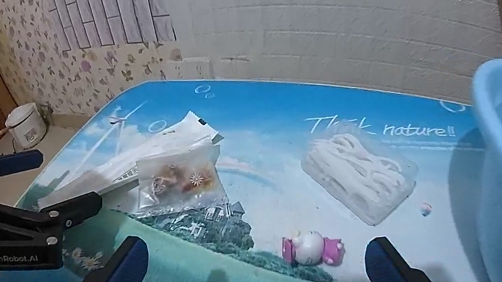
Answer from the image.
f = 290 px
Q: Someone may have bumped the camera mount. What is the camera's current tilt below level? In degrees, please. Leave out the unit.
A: 38
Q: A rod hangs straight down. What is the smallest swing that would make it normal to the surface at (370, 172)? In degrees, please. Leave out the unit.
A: 2
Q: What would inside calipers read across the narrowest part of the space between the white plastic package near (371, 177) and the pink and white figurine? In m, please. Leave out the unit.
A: 0.028
